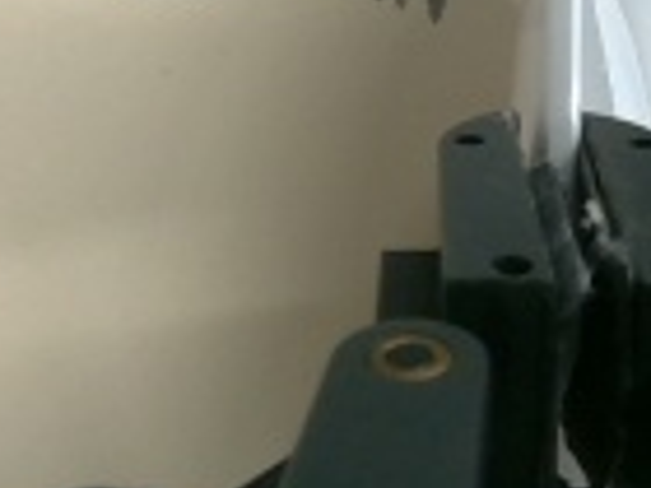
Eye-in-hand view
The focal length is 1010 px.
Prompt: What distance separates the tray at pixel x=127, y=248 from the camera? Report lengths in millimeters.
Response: I'd say 127 millimeters.

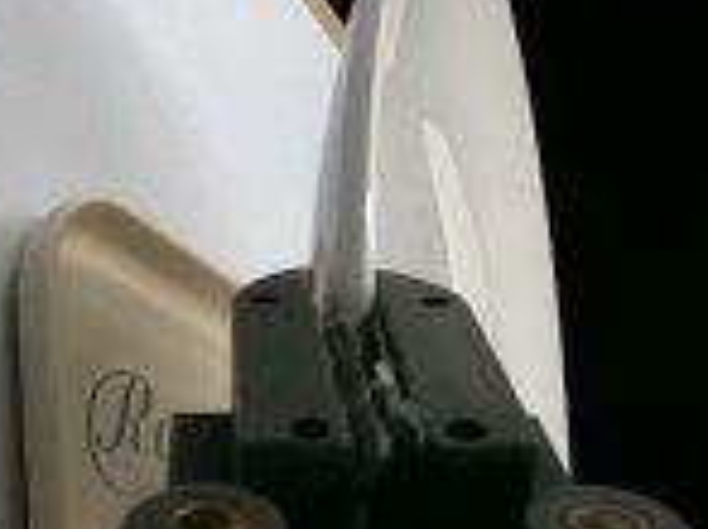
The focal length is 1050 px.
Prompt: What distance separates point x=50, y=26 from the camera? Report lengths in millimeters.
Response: I'd say 269 millimeters.

